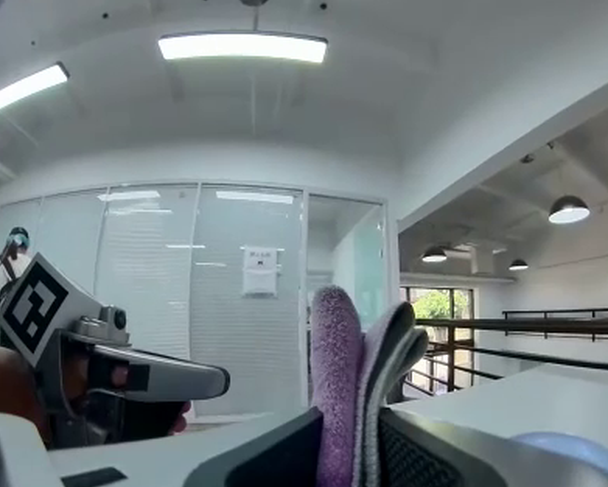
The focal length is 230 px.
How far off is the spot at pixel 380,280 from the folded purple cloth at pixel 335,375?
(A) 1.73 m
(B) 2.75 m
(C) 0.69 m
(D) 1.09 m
(B) 2.75 m
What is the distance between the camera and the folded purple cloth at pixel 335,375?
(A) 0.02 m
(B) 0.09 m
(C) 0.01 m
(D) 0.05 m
(B) 0.09 m
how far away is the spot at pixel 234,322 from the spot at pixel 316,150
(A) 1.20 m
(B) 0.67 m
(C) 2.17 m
(C) 2.17 m
